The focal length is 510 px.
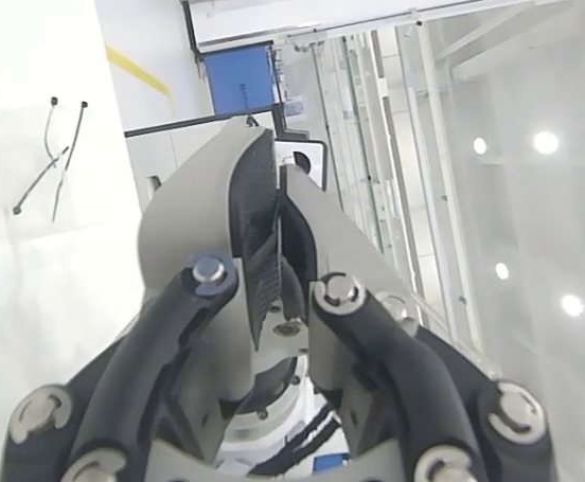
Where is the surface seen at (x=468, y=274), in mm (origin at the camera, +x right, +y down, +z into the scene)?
(1901, 328, 5289)

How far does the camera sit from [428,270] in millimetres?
5636

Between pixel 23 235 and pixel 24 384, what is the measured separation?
0.099 metres

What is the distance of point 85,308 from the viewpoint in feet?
1.367

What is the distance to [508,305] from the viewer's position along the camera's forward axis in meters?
4.844

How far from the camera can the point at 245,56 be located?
4602 mm

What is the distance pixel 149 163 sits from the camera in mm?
1161

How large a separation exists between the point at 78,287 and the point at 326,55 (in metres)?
5.158

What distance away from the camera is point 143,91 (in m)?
2.840

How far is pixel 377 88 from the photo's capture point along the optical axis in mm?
5174

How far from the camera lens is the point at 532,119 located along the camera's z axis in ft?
13.009

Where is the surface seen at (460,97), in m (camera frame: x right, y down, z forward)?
(1.756, -1.506, 4.815)

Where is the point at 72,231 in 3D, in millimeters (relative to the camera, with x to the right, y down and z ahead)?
(-195, -10, 415)

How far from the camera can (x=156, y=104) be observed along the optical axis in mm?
3076
